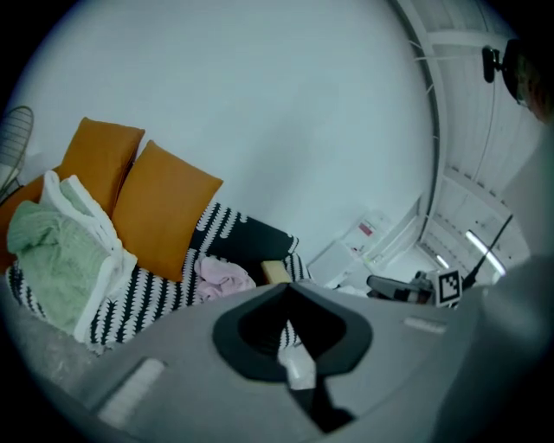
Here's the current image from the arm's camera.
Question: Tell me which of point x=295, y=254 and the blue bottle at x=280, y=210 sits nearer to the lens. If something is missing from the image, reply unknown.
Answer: unknown

Question: Depth estimate for point x=299, y=181, please. Use m. Roughly is fine. Digits only.
Answer: 0.92

Question: Where in the image do you see any cloth, and how far from the camera (in m)? If something is missing from the image, reply unknown.
Answer: x=222, y=275, 0.66m

Question: Checking: how far is point x=256, y=168 from my camera right now? Use m. Roughly is fine. Digits only.
Answer: 0.77

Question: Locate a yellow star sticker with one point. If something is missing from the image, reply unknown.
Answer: unknown

